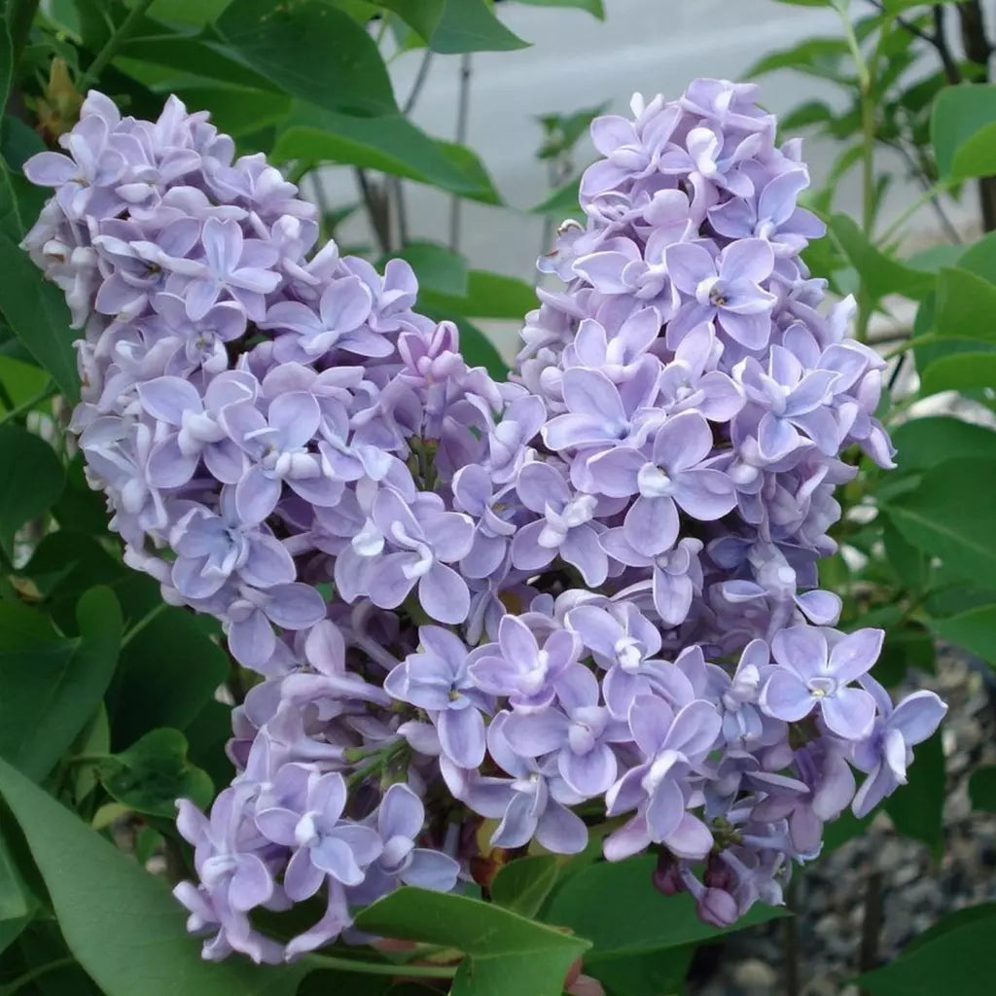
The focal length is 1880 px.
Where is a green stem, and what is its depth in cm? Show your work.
Location: (385, 968)
Opposite edges: (309, 959), (455, 974)
Apparent span = √((455 - 309)² + (974 - 959)²) = 147 px
True span ≈ 2.1 cm
Distance from the camera = focal length · true span / apparent span = 1880 · 2.1 / 147 = 26.9 cm
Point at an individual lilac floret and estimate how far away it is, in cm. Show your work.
Location: (663, 779)
Opposite edges: (646, 846), (683, 707)
Apparent span = √((683 - 646)² + (846 - 707)²) = 144 px
True span ≈ 1.8 cm
Distance from the camera = focal length · true span / apparent span = 1880 · 1.8 / 144 = 23.5 cm
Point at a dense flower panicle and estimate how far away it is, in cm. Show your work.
Location: (485, 519)
Opposite edges: (32, 177), (889, 791)
Apparent span = √((889 - 32)² + (791 - 177)²) = 1054 px
True span ≈ 14.1 cm
Distance from the camera = focal length · true span / apparent span = 1880 · 14.1 / 1054 = 25.1 cm
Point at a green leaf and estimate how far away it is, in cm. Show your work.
Location: (631, 912)
Opposite edges: (551, 903), (783, 914)
Apparent span = √((783 - 551)² + (914 - 903)²) = 232 px
True span ≈ 4.3 cm
Distance from the camera = focal length · true span / apparent span = 1880 · 4.3 / 232 = 34.8 cm
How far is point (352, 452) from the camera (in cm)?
24.9
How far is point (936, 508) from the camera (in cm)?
38.0
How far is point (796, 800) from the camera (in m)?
0.254
